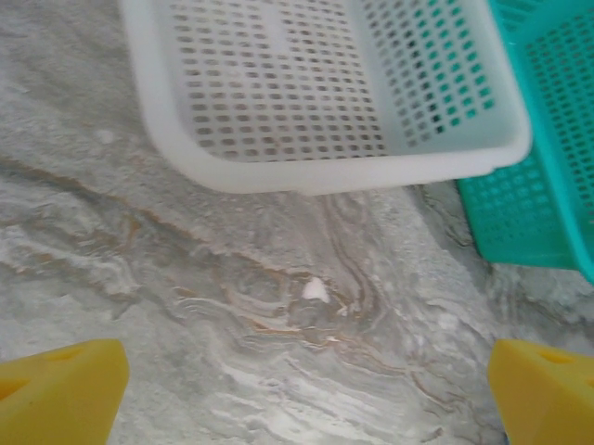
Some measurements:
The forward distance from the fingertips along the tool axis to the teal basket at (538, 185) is 19.6 centimeters.
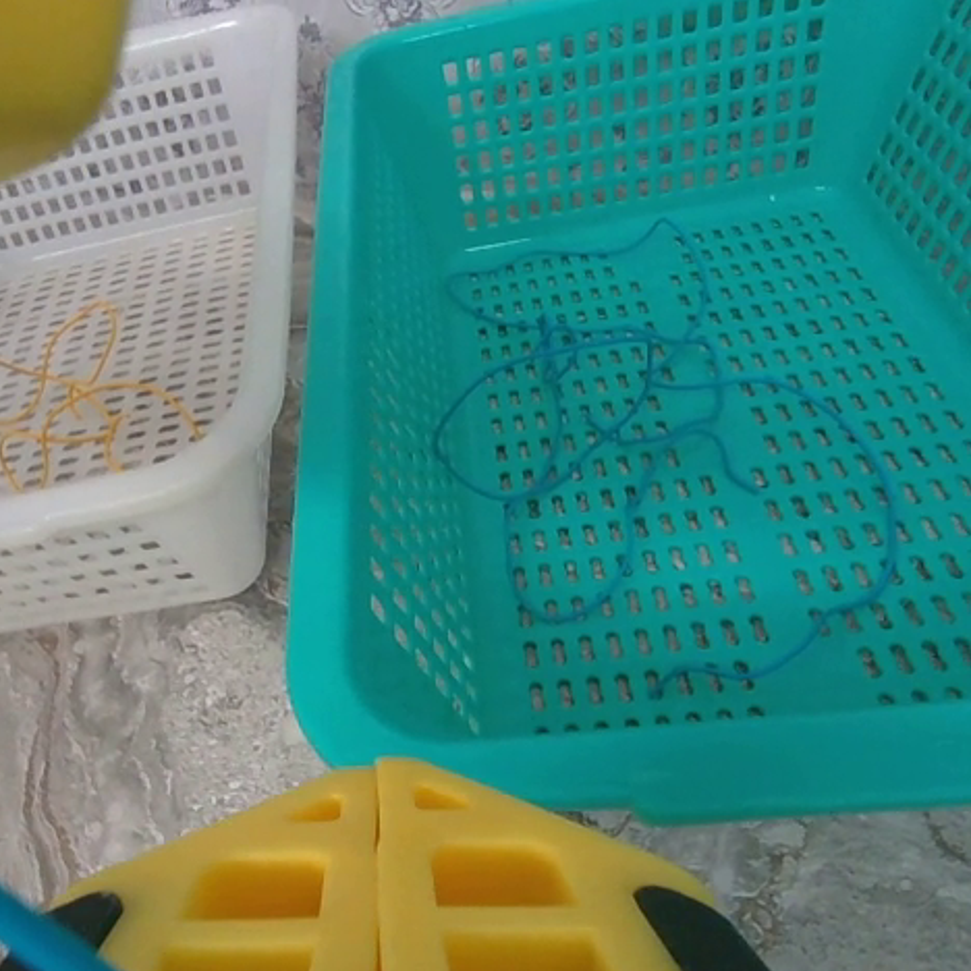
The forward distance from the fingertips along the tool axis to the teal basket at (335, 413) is 12.7 centimeters.
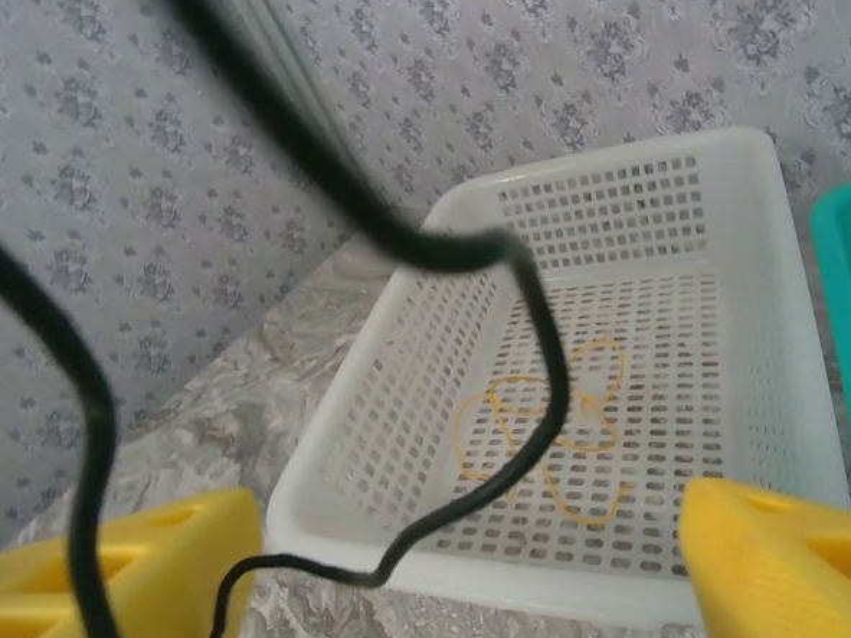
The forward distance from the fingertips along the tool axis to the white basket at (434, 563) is 9.5 centimeters.
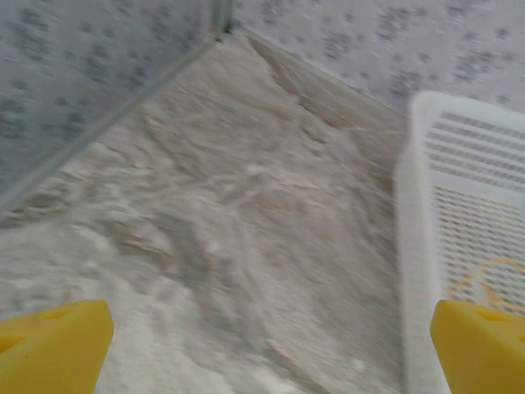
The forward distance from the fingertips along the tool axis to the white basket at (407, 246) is 20.7 centimeters.
